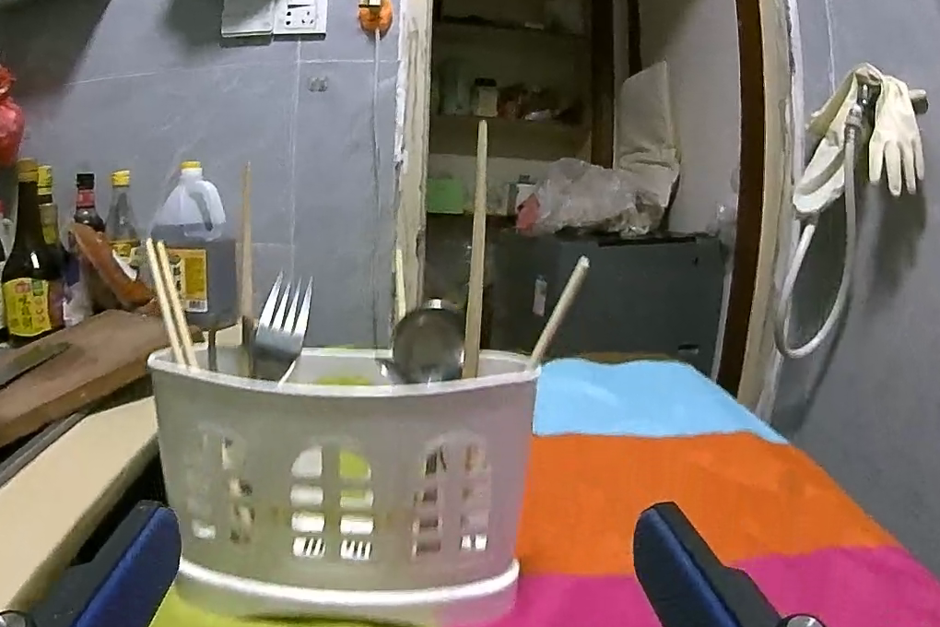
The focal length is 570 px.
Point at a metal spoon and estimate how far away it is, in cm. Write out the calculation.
Position in the image: (427, 344)
Endpoints: (392, 343), (464, 343)
Size in pixels = 464 - 392 = 72 px
True size ≈ 3.6 cm
Depth = focal length × true size / size in pixels = 570 × 3.6 / 72 = 28.5 cm
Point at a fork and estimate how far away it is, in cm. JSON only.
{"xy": [281, 316], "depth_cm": 30.7}
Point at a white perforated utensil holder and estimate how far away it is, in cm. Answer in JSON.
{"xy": [346, 487], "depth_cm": 24.0}
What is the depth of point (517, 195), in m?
2.02
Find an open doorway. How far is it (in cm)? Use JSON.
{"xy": [574, 113], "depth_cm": 205.6}
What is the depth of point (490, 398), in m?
0.24
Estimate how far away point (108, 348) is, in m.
0.55
